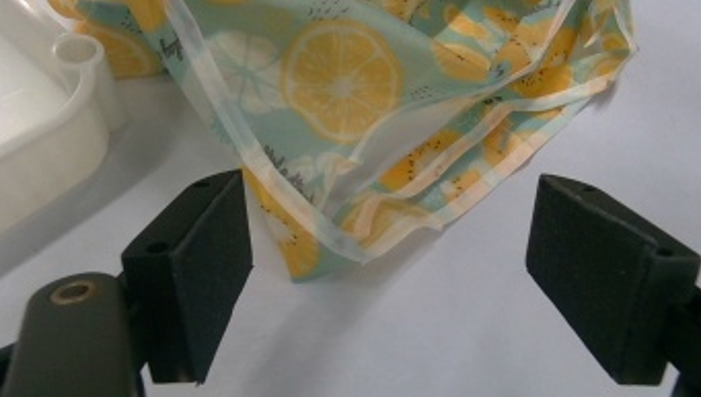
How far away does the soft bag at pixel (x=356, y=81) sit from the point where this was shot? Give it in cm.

approximately 19.1 cm

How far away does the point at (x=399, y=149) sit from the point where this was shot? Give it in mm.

approximately 206 mm

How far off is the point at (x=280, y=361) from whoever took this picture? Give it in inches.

approximately 6.0 in

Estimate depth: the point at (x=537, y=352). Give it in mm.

approximately 172 mm

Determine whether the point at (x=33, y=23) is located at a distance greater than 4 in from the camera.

yes

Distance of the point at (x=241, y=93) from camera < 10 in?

yes

